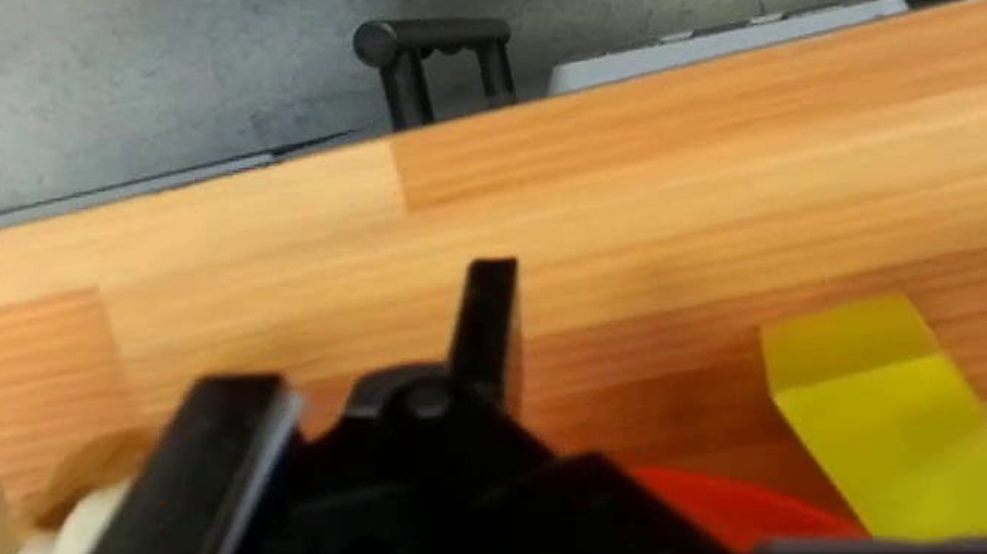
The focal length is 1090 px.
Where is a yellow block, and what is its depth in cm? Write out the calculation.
Position in the image: (879, 404)
Edge pixels: (835, 486), (972, 389)
Apparent size = sqrt((972 - 835)^2 + (486 - 389)^2) = 168 px
True size ≈ 2.7 cm
Depth = focal length * true size / apparent size = 1090 * 2.7 / 168 = 17.5 cm
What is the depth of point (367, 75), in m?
0.83
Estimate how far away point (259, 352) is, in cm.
23.0
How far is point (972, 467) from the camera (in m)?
0.17
